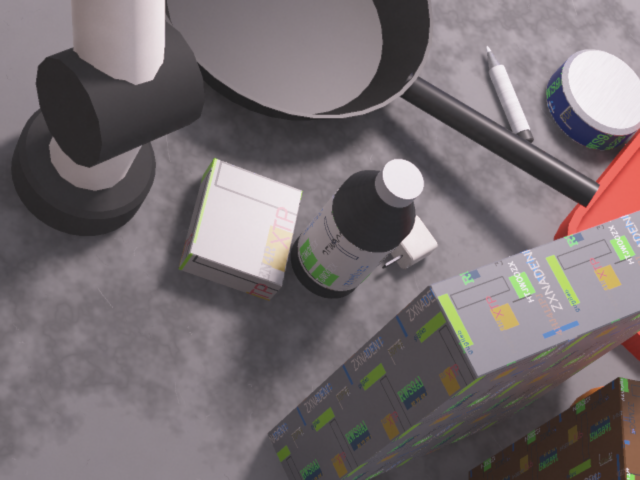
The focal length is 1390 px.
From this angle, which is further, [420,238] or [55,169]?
[420,238]

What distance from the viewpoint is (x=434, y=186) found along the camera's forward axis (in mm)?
1118

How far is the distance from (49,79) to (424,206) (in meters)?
0.347

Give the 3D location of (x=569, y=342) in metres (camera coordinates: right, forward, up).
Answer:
(0.140, 0.783, -0.058)

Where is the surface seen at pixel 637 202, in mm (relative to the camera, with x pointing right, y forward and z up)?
(271, 1189, 32)

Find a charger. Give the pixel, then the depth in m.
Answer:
(414, 246), 1.059 m

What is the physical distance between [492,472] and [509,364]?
0.247m

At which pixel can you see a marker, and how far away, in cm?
[508, 98], 117.2 cm

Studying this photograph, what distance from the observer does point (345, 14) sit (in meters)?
1.156

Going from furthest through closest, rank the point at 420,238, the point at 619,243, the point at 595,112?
1. the point at 595,112
2. the point at 420,238
3. the point at 619,243

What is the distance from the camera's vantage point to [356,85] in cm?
112.7

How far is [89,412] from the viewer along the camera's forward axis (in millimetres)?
926

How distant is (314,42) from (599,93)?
0.250 metres

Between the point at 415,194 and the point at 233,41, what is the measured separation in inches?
9.74

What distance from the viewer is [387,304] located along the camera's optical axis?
1.052m

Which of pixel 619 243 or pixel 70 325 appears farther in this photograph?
pixel 70 325

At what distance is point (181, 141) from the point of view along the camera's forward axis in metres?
1.046

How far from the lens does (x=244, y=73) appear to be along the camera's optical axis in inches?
42.92

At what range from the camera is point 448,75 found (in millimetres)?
1175
